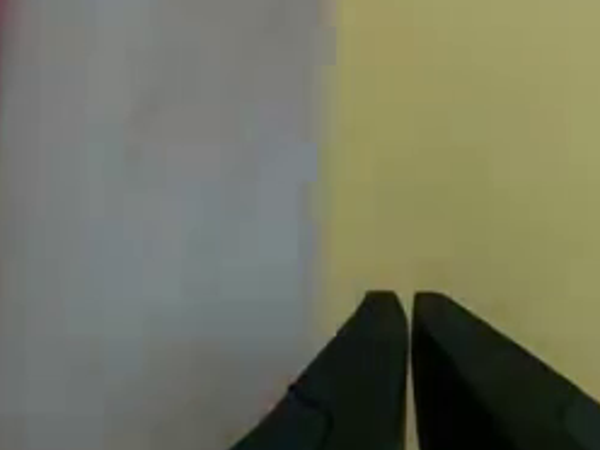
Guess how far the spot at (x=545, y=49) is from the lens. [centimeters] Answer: In this image, the depth of the spot at (x=545, y=49) is roughly 13.5 cm.
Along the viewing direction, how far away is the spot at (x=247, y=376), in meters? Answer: From where the picture was taken, the spot at (x=247, y=376) is about 0.124 m away.
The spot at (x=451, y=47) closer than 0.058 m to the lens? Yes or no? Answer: no
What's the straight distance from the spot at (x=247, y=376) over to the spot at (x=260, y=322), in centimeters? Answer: The estimated distance from the spot at (x=260, y=322) to the spot at (x=247, y=376) is 0.8 cm.
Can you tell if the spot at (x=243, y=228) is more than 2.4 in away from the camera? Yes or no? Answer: yes
